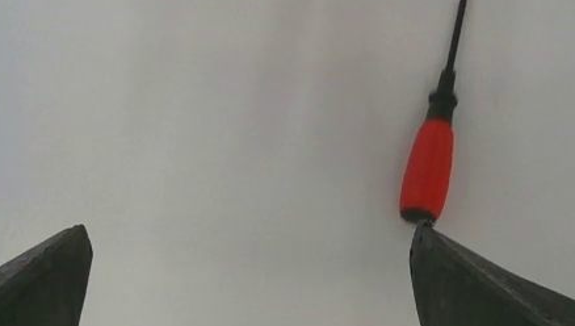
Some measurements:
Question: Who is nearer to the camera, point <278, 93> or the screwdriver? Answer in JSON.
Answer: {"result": "screwdriver"}

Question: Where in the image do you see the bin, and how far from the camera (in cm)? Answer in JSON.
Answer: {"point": null, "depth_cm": null}

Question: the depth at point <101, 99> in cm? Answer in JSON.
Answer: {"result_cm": 34.1}

